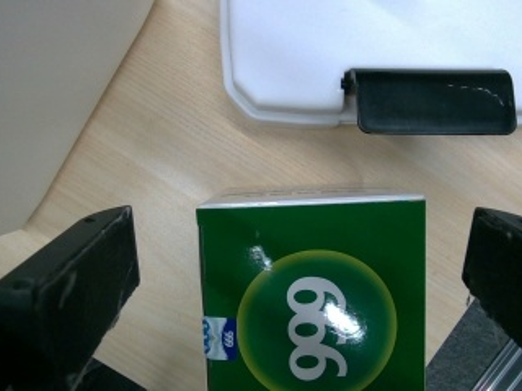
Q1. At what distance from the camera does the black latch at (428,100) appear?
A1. 14.7 cm.

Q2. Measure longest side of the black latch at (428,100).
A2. 6.6 cm.

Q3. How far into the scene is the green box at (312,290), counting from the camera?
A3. 11.9 cm.

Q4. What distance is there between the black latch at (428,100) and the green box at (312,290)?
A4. 9.3 cm.

